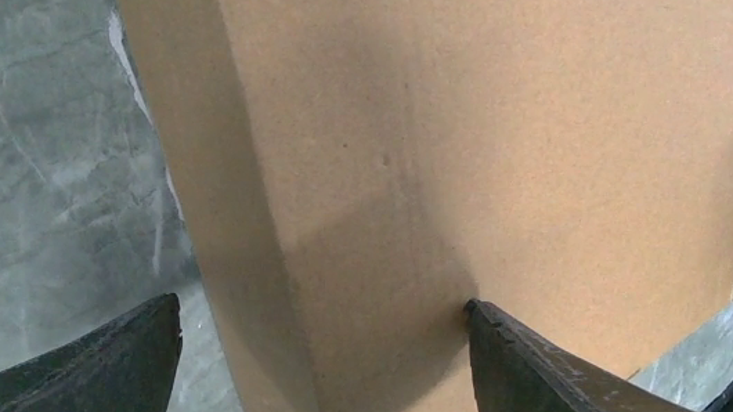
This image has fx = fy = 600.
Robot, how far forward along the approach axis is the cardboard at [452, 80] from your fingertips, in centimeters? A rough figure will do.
3 centimeters.
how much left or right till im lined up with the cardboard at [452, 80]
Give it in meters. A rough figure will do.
0.03 meters right, more or less.
